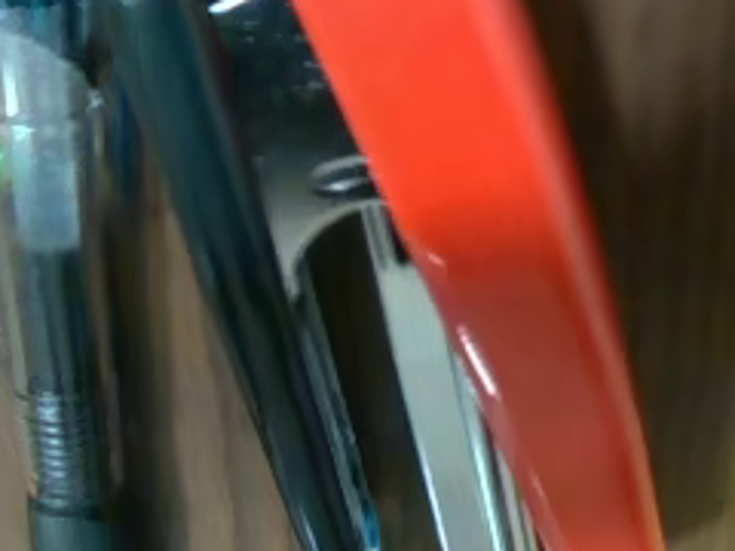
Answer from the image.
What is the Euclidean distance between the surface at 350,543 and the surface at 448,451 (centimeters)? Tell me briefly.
roughly 1.5 cm
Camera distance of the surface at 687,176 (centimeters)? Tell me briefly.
Roughly 10.7 cm.
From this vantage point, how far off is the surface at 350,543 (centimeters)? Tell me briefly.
Approximately 11.1 cm.
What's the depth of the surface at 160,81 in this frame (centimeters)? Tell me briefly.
Approximately 8.3 cm.
